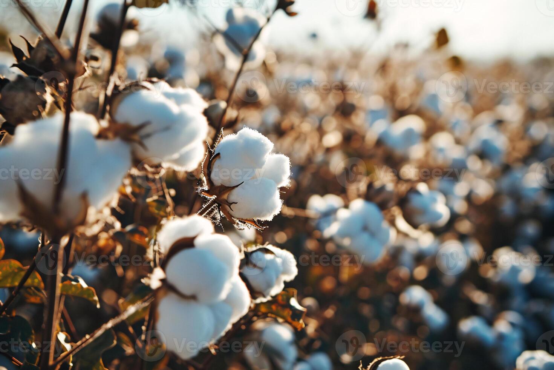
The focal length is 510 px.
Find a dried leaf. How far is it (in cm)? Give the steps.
Position in the image: (284, 308)
Edge pixels: (257, 303), (304, 314)
Apparent span = √((304 - 257)² + (314 - 303)²) = 48 px
True span ≈ 3.8 cm
Distance = focal length · true span / apparent span = 510 · 3.8 / 48 = 40.4 cm
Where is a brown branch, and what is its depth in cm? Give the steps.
Position in the image: (239, 71)
Edge pixels: (213, 140), (277, 2)
Apparent span = √((277 - 213)² + (140 - 2)²) = 152 px
True span ≈ 14.6 cm
Distance = focal length · true span / apparent span = 510 · 14.6 / 152 = 49.0 cm
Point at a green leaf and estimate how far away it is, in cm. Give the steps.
Position in the image: (78, 289)
Edge pixels: (61, 280), (100, 303)
Apparent span = √((100 - 61)² + (303 - 280)²) = 45 px
True span ≈ 3.3 cm
Distance = focal length · true span / apparent span = 510 · 3.3 / 45 = 37.4 cm
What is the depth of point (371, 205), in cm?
64.3
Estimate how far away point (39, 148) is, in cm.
25.6
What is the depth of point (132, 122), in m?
0.268
